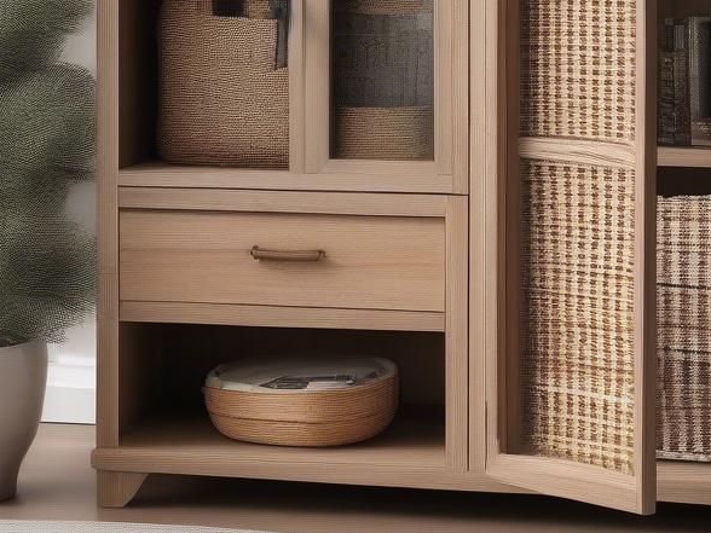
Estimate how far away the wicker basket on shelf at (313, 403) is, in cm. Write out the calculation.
Edges: (205, 406), (398, 401)
Physical span: about 34.8 cm
Span in the image = sqrt((398 - 205)^2 + (406 - 401)^2) = 193 px
Focal length: about 3420 px
Distance from the camera = focal length * physical span / span in the image = 3420 * 34.8 / 193 = 616.7 cm
